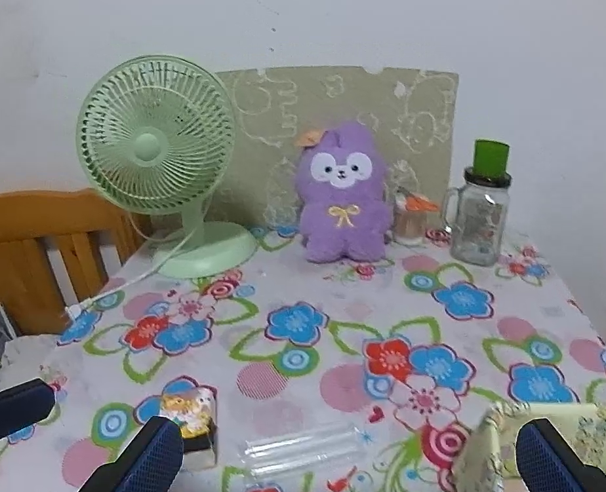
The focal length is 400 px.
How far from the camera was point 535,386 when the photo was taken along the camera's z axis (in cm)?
35.3

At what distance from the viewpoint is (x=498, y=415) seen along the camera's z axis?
0.216m

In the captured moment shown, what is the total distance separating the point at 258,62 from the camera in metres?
0.635

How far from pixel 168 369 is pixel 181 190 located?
23.0cm

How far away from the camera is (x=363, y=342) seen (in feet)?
1.449

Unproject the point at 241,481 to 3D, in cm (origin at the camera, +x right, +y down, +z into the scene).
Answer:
(-5.6, 19.0, 28.9)

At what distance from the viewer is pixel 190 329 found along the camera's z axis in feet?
1.582

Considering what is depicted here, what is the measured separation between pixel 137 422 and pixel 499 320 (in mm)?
436

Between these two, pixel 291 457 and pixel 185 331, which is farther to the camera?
pixel 185 331

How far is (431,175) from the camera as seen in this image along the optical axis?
2.254 ft

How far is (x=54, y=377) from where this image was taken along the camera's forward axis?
1.338 feet

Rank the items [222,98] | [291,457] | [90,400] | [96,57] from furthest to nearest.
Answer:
1. [96,57]
2. [222,98]
3. [90,400]
4. [291,457]

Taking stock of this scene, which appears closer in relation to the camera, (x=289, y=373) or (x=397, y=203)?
(x=289, y=373)

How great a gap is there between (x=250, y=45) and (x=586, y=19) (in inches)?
23.29

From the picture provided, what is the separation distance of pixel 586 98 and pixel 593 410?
62.4 centimetres

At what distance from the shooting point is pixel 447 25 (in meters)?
0.568

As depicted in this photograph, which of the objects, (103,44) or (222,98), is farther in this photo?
(103,44)

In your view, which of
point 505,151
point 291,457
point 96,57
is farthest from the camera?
point 96,57

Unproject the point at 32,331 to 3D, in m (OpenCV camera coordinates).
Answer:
(-0.737, 0.196, 0.895)

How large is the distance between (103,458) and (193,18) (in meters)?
0.657

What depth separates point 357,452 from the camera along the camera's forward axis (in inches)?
12.17

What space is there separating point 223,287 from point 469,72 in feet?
1.727

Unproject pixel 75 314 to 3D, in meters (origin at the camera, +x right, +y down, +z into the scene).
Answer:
(-0.337, 0.088, 0.523)
